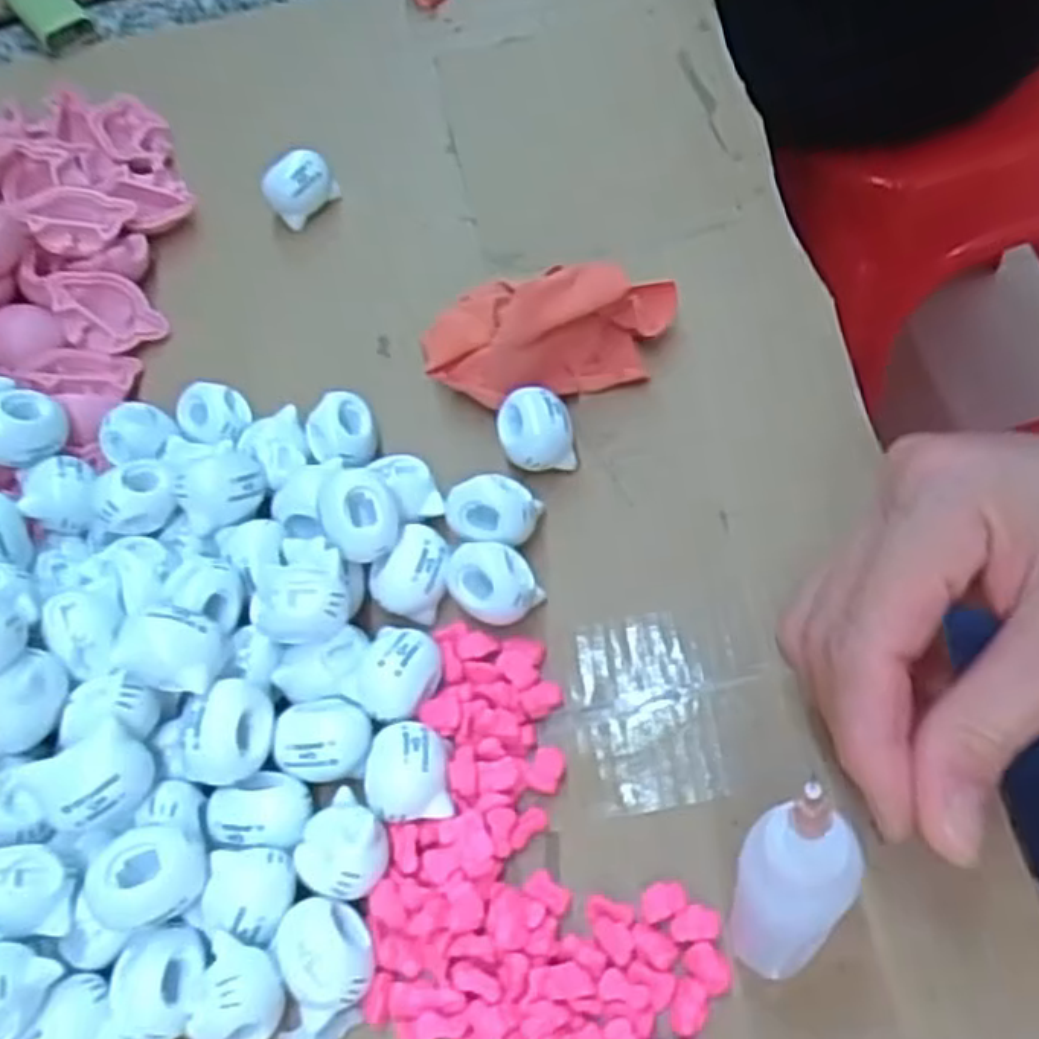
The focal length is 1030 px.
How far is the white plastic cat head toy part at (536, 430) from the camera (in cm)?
31.0
